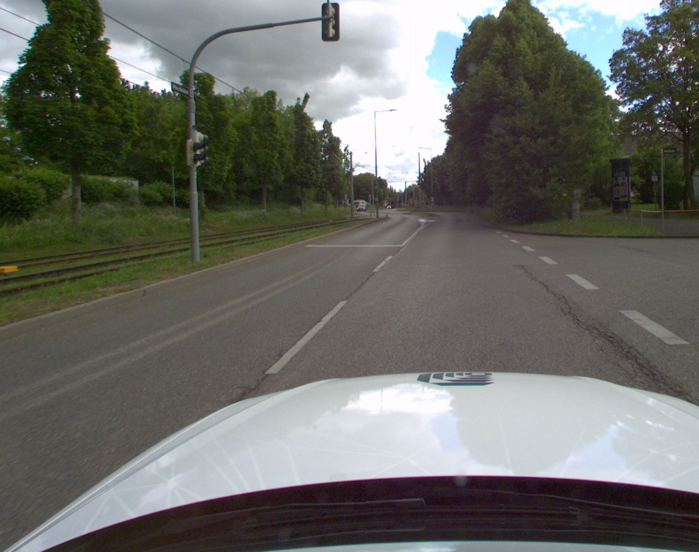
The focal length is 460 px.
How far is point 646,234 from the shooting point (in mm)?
16249

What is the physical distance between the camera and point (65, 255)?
18.4 meters

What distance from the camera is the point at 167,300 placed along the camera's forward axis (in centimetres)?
865

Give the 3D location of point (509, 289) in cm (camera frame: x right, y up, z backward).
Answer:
(276, -26, -757)

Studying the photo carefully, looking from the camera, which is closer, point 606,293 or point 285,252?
point 606,293

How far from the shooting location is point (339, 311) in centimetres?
686

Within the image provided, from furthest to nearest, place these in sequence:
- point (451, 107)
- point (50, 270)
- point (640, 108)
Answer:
point (451, 107) > point (640, 108) > point (50, 270)

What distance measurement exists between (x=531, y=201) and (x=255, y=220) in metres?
21.8

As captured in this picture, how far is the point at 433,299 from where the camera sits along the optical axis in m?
7.24

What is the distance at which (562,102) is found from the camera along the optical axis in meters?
21.9

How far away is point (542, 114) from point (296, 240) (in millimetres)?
16656

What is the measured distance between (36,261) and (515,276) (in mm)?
15569

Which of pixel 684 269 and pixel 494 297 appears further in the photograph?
pixel 684 269

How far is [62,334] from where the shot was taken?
6774mm

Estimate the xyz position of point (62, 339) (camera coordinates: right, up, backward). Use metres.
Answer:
(-3.26, -0.66, -6.48)

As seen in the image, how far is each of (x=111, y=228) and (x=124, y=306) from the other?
15888mm

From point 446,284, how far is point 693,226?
16016 millimetres

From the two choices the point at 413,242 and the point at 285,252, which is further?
the point at 413,242

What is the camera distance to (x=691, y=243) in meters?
13.0

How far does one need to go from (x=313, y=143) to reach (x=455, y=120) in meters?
23.8

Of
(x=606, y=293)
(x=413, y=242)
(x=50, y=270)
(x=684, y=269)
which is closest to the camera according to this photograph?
(x=606, y=293)

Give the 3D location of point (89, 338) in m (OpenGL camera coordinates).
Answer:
(-2.99, -0.66, -6.50)

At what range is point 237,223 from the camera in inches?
1343
